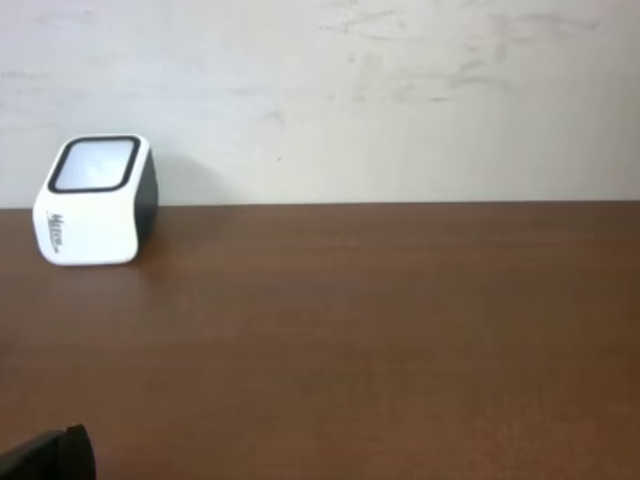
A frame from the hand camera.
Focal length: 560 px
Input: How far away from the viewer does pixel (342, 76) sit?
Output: Approximately 572 millimeters.
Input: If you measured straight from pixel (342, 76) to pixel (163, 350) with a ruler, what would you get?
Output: It's about 326 millimeters.
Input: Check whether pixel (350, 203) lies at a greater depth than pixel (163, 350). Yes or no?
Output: yes
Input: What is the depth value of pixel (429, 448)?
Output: The camera is 309 millimeters from pixel (429, 448).
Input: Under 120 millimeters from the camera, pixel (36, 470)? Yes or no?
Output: yes
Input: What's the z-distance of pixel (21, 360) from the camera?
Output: Roughly 404 millimeters from the viewpoint.
